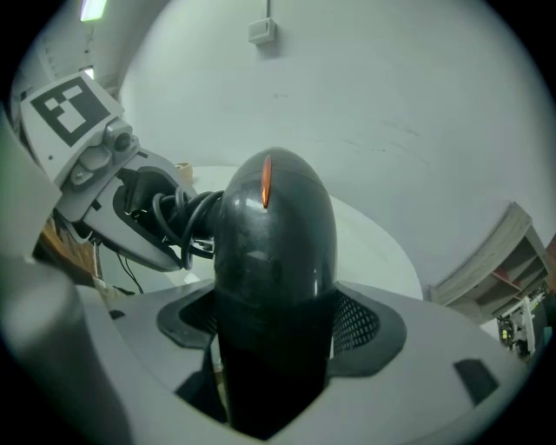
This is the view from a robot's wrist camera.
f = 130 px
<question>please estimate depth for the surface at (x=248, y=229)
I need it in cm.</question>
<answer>approx. 8 centimeters</answer>
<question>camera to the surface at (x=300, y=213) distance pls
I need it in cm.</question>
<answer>approx. 8 centimeters</answer>
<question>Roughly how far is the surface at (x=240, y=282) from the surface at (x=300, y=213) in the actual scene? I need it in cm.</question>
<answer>approx. 6 centimeters</answer>
